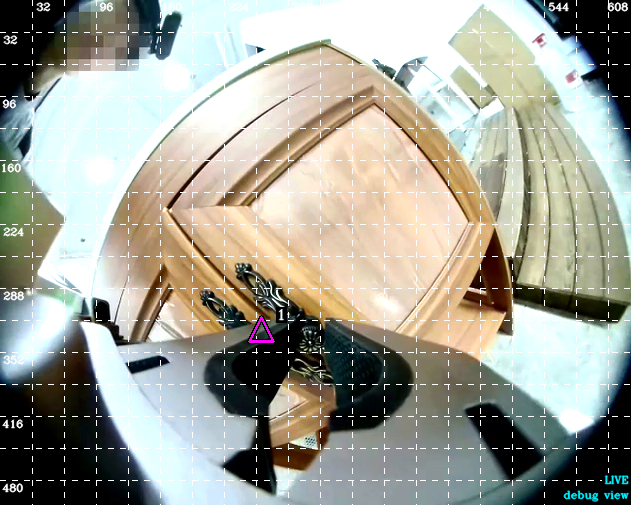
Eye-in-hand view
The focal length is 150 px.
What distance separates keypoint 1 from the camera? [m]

0.062 m.

